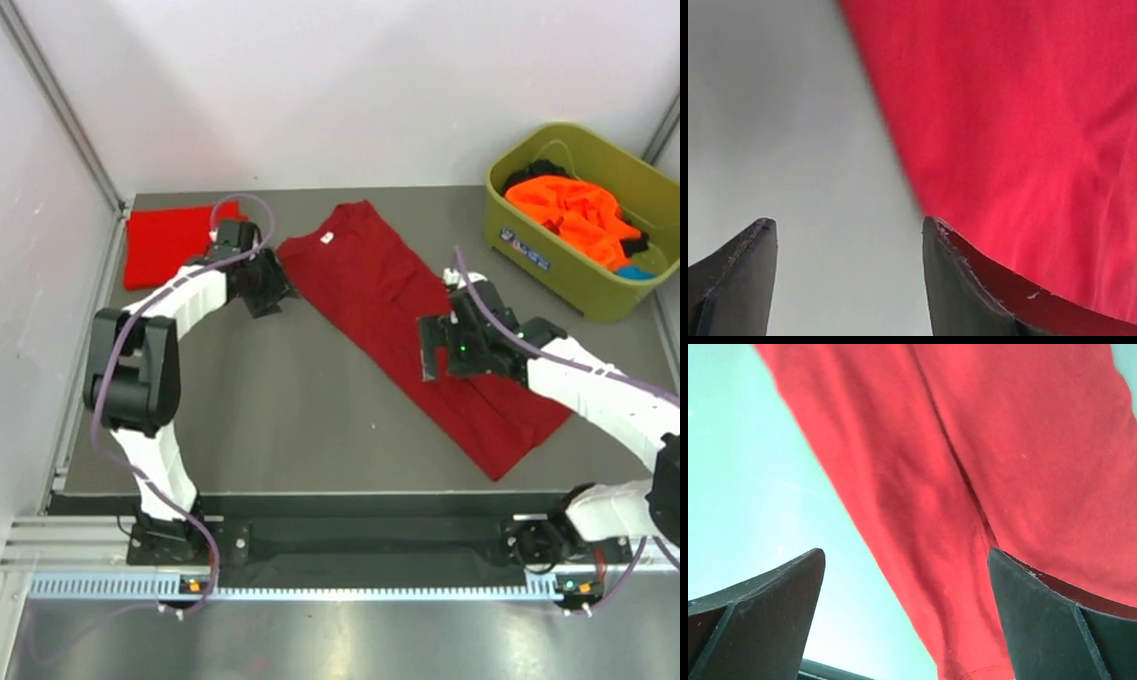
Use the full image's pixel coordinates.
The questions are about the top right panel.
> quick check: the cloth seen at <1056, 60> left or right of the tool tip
My answer: right.
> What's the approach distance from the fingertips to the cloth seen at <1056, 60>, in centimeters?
About 11.3 centimeters, forward only.
